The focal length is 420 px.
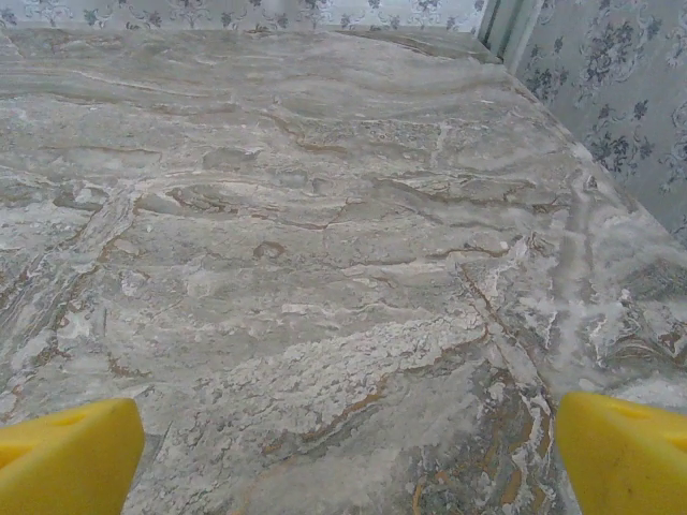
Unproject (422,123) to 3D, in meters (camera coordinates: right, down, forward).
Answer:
(0.053, -0.092, 0.288)

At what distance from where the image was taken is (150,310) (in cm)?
17.8

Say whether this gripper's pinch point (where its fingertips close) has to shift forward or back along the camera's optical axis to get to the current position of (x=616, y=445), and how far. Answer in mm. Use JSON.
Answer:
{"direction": "back", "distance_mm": 18}

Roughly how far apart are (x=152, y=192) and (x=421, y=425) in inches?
6.99

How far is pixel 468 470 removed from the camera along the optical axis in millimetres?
148

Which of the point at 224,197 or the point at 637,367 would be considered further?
the point at 224,197

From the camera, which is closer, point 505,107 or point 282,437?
point 282,437

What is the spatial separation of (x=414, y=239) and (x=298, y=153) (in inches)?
3.64

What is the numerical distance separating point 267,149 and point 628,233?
21.4 centimetres

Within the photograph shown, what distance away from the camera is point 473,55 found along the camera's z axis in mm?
371

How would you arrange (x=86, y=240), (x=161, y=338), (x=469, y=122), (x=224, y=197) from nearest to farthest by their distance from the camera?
(x=161, y=338)
(x=86, y=240)
(x=224, y=197)
(x=469, y=122)

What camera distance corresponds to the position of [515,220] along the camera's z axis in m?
0.233

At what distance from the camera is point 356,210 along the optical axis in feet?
0.750

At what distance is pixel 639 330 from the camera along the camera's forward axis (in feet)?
0.625

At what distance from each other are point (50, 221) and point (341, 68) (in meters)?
0.232

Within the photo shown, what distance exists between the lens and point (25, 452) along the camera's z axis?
0.233ft

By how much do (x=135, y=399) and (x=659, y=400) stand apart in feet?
0.677

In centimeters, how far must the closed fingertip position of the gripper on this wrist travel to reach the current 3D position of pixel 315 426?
6.6

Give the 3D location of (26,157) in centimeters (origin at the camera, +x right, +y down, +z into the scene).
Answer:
(-17.9, -5.6, 23.3)

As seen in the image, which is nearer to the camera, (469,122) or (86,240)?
(86,240)

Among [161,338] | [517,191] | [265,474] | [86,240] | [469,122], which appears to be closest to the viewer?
[265,474]

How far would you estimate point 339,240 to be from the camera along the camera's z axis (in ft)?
0.700

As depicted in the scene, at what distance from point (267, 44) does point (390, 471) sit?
1.091 feet

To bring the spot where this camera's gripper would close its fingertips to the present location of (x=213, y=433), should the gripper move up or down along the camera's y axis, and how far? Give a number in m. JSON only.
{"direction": "down", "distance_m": 0.027}

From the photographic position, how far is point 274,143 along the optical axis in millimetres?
262

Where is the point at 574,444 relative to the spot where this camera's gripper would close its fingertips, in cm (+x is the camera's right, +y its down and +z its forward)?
(4.8, 0.4, -0.5)

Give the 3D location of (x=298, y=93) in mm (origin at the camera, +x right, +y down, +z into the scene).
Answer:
(-34, -118, 301)
